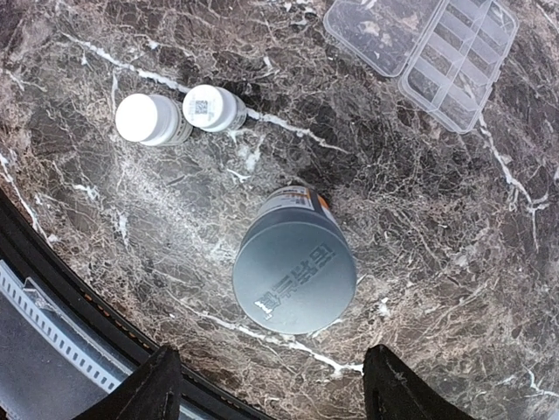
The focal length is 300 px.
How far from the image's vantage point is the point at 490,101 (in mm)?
190

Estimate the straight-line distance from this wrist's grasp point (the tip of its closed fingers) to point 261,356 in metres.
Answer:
0.18

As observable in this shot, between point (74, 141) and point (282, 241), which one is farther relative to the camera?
point (74, 141)

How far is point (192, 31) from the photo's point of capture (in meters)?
0.20

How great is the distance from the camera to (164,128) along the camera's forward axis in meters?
0.17

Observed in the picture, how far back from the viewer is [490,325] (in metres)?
0.23

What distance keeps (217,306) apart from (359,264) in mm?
122

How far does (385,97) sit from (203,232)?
0.562 feet

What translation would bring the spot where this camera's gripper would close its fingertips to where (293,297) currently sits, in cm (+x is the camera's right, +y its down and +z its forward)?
(0.9, -1.7, 2.4)

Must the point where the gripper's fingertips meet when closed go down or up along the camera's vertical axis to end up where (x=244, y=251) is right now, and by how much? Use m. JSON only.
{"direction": "up", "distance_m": 0.036}

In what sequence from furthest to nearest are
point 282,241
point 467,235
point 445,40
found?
point 467,235, point 445,40, point 282,241

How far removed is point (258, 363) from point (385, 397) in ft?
0.66

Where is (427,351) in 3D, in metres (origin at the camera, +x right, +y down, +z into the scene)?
(0.150, 0.134, 0.239)

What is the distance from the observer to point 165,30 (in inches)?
7.80

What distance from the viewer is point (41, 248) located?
0.25 metres

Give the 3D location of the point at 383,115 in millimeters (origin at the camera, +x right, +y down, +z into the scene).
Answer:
(82, -69, 201)

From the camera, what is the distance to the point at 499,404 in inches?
9.90

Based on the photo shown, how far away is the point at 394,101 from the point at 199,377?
11.86 inches

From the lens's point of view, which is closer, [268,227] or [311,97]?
[268,227]

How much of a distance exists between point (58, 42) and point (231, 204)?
232 millimetres

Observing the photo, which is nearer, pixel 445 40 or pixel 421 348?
pixel 445 40

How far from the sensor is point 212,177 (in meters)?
0.22

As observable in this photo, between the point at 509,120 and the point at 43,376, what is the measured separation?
0.61 meters

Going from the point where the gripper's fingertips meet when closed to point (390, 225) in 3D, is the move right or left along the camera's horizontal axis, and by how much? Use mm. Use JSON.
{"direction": "right", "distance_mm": 91}

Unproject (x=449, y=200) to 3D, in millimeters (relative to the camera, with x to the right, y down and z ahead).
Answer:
(142, -8, 210)

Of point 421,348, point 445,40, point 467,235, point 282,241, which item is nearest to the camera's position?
point 282,241

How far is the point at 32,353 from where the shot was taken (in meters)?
0.28
